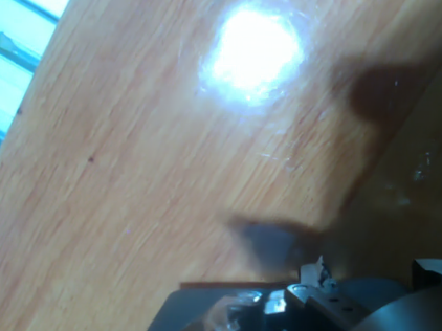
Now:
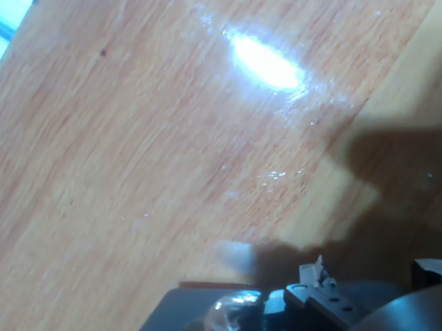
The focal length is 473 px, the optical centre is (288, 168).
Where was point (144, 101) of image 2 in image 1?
[134, 202]
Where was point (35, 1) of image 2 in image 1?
[19, 111]
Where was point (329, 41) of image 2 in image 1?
[313, 140]
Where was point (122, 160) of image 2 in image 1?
[116, 258]
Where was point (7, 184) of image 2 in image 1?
[8, 284]
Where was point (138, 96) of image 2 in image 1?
[129, 199]
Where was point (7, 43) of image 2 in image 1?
out of view
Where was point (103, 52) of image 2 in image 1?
[90, 159]
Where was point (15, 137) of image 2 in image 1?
[11, 241]
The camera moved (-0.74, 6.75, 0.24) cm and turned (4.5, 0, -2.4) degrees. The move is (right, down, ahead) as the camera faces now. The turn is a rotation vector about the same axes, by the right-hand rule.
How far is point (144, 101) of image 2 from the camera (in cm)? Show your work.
In image 1: (134, 202)
Lens distortion: small
Without the rotation = (134, 202) rotated by (-4.5, 0, 2.4) degrees = (131, 233)
Shift in y = 233 - 101 = 132 px
Pixels from centre = 233 - 168 = 65 px
Depth = (focal length · move down - pixels from centre · move ahead) / shift = (473 · 6.75 - 65 · 0.24) / 132 = (3192.75 - 15.6) / 132 = 3177.15 / 132 = 24.1 cm
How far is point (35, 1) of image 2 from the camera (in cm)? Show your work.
In image 1: (19, 111)
Lens distortion: small
Without the rotation = (19, 111) rotated by (-4.5, 0, 2.4) degrees = (23, 137)
Shift in y = 137 - 1 = 136 px
Pixels from centre = 137 - 168 = -31 px
Depth = (focal length · move down - pixels from centre · move ahead) / shift = (473 · 6.75 - (-31) · 0.24) / 136 = (3192.75 - (-7.44)) / 136 = 3200.19 / 136 = 23.5 cm
